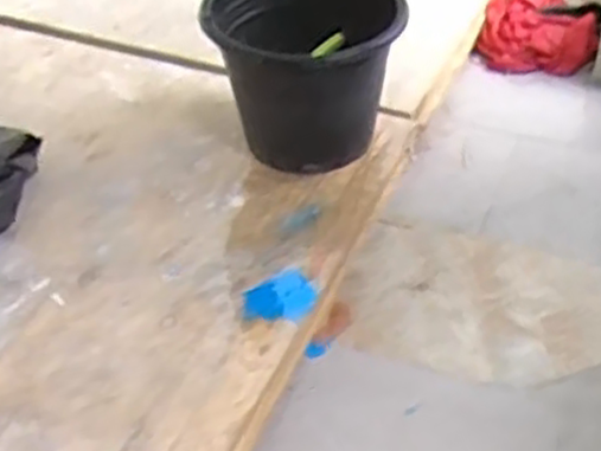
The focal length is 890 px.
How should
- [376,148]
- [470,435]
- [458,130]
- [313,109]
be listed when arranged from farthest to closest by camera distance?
1. [458,130]
2. [376,148]
3. [313,109]
4. [470,435]

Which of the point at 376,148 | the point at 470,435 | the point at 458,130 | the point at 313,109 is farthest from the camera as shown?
the point at 458,130

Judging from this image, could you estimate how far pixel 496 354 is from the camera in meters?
1.371

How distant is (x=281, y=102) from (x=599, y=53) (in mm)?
799

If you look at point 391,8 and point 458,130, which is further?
point 458,130

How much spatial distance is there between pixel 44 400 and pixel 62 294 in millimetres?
203

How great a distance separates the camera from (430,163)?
67.22 inches

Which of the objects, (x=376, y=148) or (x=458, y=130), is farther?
(x=458, y=130)

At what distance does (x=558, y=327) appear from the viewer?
4.601 feet

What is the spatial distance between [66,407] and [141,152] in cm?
57.1

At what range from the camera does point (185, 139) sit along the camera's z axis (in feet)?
5.487

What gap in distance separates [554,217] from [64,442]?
3.108 feet

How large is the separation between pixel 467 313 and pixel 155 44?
927mm

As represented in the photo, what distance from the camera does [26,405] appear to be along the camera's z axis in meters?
1.211

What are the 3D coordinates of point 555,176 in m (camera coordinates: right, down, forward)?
(0.501, -0.095, 1.731)

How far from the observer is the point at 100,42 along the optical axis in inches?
76.32

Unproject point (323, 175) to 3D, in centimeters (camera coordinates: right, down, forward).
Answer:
(4.1, -8.4, 155.8)

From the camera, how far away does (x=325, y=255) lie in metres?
1.407

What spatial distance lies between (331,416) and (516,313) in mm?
364

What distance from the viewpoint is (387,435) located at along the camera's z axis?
1247 mm

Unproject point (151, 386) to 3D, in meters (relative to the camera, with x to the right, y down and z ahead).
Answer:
(-0.205, 0.223, 1.225)

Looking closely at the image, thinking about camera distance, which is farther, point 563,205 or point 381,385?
point 563,205

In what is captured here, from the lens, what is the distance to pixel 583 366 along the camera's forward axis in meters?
1.337
